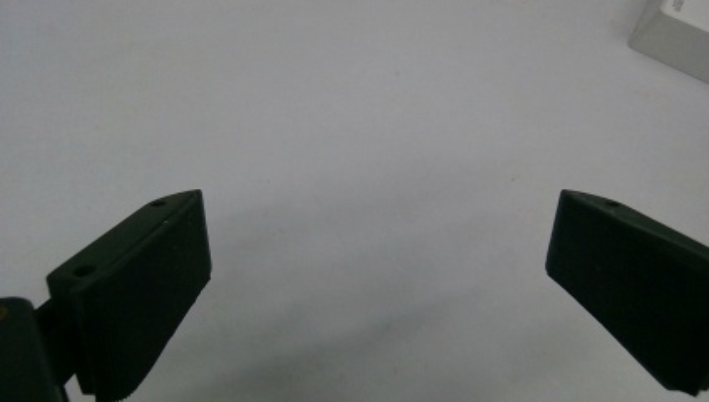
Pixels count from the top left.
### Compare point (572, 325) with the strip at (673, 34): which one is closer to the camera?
Point (572, 325).

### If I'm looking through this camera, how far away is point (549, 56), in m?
0.210 metres.

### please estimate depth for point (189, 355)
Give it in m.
0.116 metres.

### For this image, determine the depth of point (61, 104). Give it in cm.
15.5 centimetres.

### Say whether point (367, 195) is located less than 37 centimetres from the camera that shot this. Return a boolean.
True

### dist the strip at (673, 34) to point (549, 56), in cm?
7.1 centimetres.

